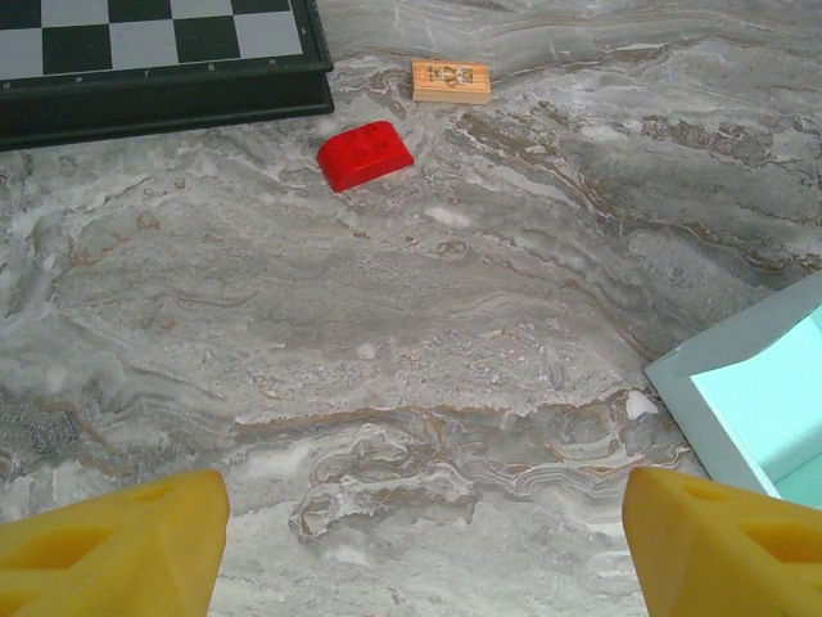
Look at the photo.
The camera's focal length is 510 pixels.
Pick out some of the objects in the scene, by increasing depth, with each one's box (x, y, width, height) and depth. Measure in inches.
black chessboard: [0, 0, 334, 149], 12.3 in
light blue box: [646, 273, 176, 235], 13.2 in
red toy block: [317, 121, 97, 72], 13.7 in
small wooden block: [412, 60, 79, 44], 15.2 in

